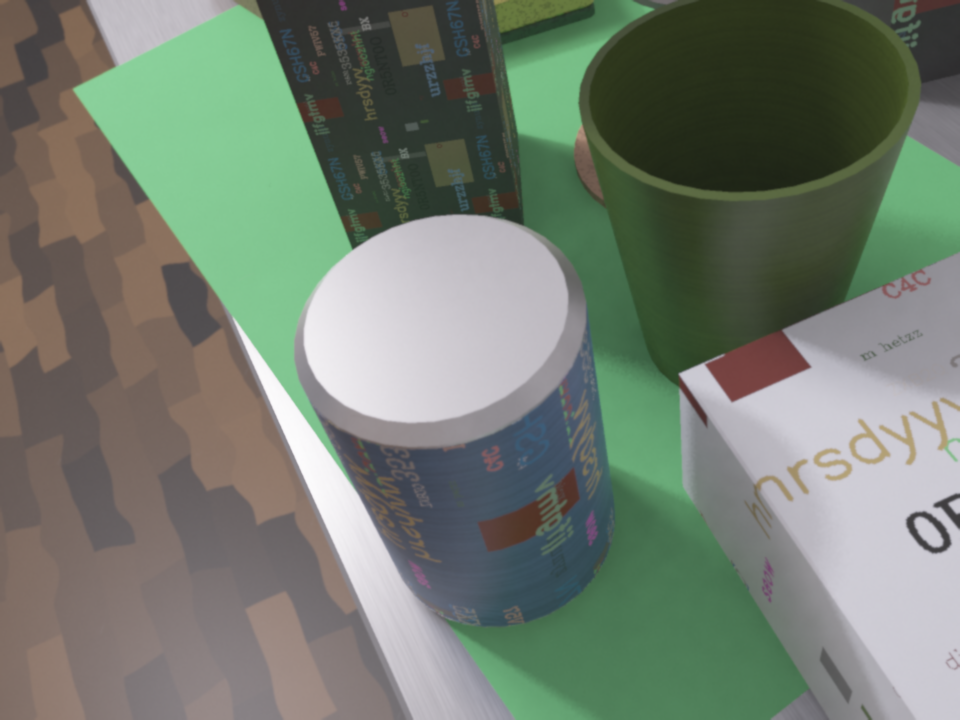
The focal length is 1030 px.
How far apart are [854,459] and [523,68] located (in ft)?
0.939

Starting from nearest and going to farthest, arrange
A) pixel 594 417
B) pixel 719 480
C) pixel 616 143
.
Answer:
pixel 594 417 < pixel 719 480 < pixel 616 143

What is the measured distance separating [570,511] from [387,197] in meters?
0.166

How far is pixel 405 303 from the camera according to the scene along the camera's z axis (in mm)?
256

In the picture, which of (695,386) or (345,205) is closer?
(695,386)

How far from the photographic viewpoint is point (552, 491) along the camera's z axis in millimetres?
265

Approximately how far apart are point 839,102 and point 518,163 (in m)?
0.150

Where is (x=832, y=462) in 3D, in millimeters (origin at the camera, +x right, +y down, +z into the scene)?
(90, 26, 262)

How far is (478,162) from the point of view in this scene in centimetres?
38.2

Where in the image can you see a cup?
(743, 133)

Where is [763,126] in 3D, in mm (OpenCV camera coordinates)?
(94, -77, 341)

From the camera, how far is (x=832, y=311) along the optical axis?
0.290 m

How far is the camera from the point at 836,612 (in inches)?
9.56

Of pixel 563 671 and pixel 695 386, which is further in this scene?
pixel 563 671

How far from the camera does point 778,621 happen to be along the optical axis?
11.52 inches

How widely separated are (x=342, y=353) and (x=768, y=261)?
0.391 ft

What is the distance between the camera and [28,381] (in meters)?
1.586

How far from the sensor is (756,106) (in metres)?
0.337
